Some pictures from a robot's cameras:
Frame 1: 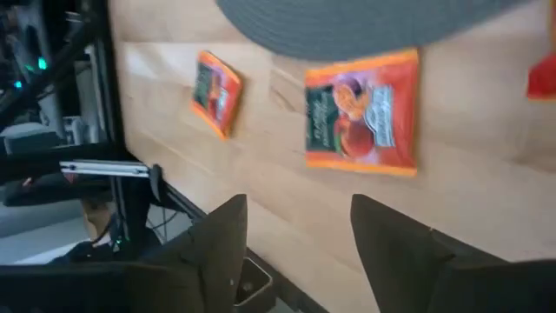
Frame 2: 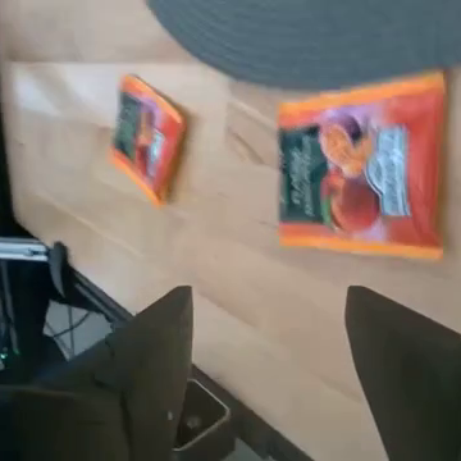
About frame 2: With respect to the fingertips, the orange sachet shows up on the right side of the frame.
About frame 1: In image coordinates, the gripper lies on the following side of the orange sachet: left.
